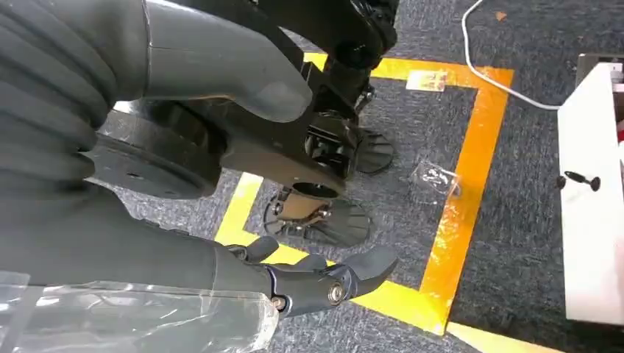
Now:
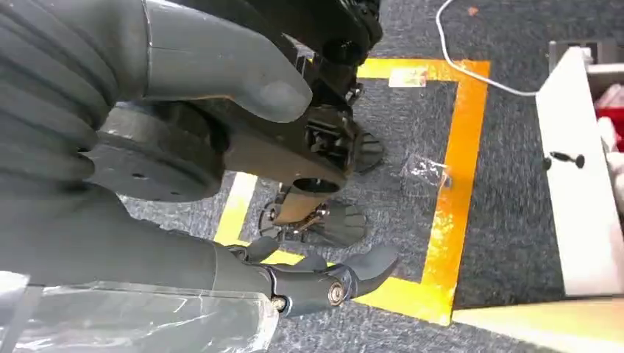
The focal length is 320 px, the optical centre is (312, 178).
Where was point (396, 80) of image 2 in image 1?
[413, 83]
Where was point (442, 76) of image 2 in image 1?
[462, 81]
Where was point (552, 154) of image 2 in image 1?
[567, 174]
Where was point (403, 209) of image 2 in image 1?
[408, 215]
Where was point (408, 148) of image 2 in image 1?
[420, 153]
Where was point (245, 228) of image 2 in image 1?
[250, 219]
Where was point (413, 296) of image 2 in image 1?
[410, 303]
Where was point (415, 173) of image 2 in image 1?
[424, 179]
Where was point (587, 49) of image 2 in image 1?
[619, 65]
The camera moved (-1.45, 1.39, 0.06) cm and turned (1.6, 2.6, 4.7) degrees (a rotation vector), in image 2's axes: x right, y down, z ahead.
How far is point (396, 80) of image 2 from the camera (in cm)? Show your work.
Match in image 1: (413, 83)
Lens distortion: small
Corrected for the turn = (413, 83) rotated by (-1.6, -2.6, -4.7) degrees = (389, 87)
Disparity in x = 389 − 396 = -7 px, too small to triangulate
Depth ≈ 78.9 cm
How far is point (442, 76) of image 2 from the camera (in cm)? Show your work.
Match in image 1: (462, 81)
Lens distortion: small
Corrected for the turn = (462, 81) rotated by (-1.6, -2.6, -4.7) degrees = (436, 81)
Disparity in x = 436 − 442 = -6 px, too small to triangulate
Depth ≈ 75.5 cm
